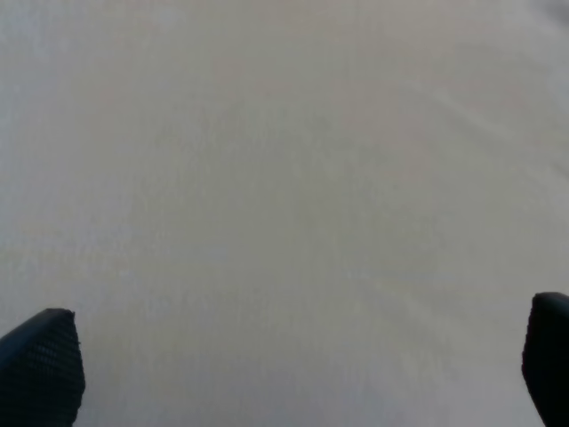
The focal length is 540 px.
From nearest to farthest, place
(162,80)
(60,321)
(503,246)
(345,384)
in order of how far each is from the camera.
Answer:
(60,321) < (345,384) < (503,246) < (162,80)

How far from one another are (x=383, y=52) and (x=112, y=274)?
32.0 centimetres

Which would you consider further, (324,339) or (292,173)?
(292,173)

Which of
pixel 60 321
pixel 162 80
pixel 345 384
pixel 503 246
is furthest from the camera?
pixel 162 80

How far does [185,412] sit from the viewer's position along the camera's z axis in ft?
1.115

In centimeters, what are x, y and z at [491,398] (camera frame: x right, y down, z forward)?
(13.1, 11.9, 35.3)

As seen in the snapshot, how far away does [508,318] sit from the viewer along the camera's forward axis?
15.08 inches

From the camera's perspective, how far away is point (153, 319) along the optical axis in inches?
14.56

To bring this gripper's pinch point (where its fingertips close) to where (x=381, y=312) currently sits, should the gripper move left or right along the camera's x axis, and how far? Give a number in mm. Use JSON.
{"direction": "right", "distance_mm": 62}

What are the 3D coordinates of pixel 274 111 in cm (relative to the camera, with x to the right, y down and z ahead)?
(-1.1, -9.0, 47.3)

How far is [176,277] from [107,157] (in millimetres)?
122

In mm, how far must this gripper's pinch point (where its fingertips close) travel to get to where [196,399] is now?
249

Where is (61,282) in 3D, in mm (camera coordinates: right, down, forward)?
(-157, 47, 381)

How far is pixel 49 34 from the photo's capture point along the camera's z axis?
500 mm

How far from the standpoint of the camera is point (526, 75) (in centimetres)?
51.3

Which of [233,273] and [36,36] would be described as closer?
[233,273]

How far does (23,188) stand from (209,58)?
197 millimetres

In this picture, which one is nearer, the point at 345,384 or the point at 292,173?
the point at 345,384

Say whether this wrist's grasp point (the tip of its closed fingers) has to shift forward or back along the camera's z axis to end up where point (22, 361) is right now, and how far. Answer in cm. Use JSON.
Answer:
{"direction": "back", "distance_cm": 2.3}

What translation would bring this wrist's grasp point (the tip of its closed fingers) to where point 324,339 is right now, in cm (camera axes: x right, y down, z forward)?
(2.2, 5.7, 24.8)

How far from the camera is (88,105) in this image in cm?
46.2

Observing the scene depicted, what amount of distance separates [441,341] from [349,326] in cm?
6.3

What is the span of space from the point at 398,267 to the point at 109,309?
0.207m

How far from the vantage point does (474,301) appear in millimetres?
389

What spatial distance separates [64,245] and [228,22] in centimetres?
26.8

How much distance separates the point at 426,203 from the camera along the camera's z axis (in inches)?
16.97

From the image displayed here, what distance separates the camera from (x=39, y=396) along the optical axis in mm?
103
